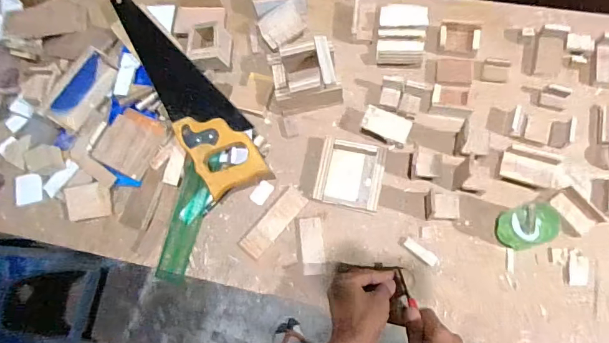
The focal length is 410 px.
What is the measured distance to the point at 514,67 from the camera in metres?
0.647

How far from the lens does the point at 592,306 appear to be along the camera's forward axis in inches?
21.95

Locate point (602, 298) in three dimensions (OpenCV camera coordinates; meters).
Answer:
(0.408, 0.174, 0.558)

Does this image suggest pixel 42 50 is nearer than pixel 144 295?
Yes

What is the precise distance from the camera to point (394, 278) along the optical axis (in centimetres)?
57.0

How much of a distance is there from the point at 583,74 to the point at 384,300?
1.533 feet

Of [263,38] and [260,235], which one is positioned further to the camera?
[263,38]

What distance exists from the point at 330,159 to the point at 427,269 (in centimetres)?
21.3

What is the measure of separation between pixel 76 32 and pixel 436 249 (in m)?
0.690

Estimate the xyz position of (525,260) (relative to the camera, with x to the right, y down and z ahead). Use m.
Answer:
(0.312, 0.127, 0.579)

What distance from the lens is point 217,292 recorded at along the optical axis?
137.3cm

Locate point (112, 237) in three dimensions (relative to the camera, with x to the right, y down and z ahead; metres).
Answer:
(-0.300, 0.104, 0.644)

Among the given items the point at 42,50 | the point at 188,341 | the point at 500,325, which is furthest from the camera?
the point at 188,341

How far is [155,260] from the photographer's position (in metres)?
0.637

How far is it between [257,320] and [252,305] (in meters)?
0.051

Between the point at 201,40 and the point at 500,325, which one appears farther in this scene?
the point at 201,40

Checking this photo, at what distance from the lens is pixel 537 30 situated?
0.645m

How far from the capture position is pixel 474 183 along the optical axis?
0.584m

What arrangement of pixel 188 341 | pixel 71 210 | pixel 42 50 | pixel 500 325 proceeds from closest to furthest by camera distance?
pixel 500 325
pixel 71 210
pixel 42 50
pixel 188 341

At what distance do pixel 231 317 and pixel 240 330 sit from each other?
51 millimetres

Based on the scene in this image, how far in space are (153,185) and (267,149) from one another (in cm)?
18.4

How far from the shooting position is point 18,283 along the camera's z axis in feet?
3.685

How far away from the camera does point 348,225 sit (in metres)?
0.608
